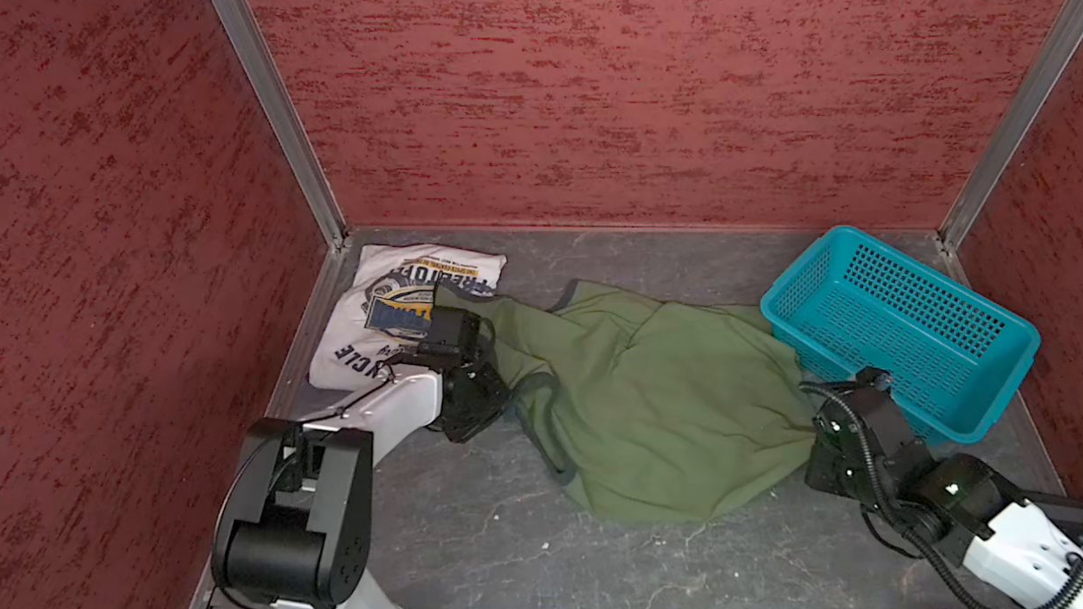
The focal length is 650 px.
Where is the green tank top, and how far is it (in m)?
(638, 409), 0.990 m
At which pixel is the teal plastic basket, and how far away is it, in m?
(953, 355), 1.068 m
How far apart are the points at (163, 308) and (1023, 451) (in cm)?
121.9
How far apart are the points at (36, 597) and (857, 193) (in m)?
1.263
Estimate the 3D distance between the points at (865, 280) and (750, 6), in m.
0.495
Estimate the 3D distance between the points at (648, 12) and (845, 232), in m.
0.489
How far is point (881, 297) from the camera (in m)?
1.120
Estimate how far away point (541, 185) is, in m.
1.188
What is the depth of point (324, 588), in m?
0.460
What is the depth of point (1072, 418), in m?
0.954
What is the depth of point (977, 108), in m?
1.076
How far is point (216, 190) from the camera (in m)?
0.910
